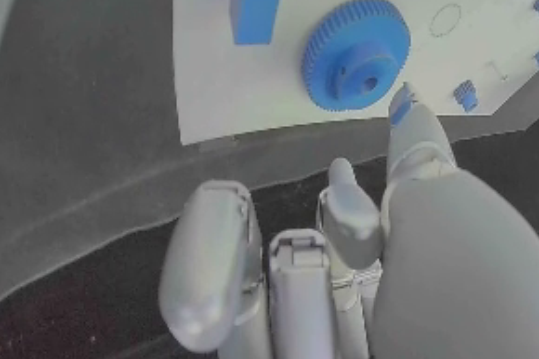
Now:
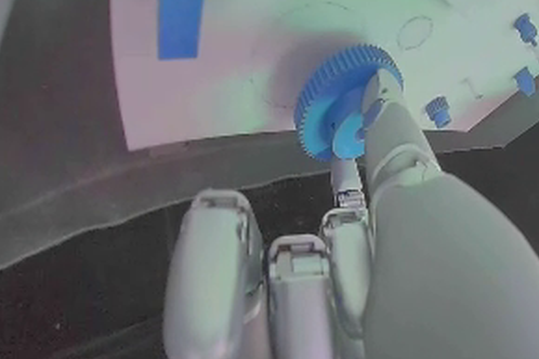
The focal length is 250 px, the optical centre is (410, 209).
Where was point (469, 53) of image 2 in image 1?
[494, 36]
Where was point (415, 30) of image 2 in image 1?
[446, 18]
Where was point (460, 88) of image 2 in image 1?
[485, 71]
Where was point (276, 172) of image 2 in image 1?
[316, 163]
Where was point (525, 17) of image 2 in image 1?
out of view
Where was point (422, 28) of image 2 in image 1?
[453, 16]
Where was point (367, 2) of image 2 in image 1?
out of view
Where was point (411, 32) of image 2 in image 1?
[443, 20]
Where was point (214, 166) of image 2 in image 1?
[259, 160]
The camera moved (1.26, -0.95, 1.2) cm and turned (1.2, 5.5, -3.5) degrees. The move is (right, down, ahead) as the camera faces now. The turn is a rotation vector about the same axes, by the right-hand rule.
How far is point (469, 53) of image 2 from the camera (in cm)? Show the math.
Match in image 1: (494, 36)
Lens distortion: too large to triangulate
Estimated depth: about 18.9 cm
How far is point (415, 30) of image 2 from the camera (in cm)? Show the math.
Match in image 1: (446, 18)
Lens distortion: too large to triangulate
Estimated depth: about 13.8 cm
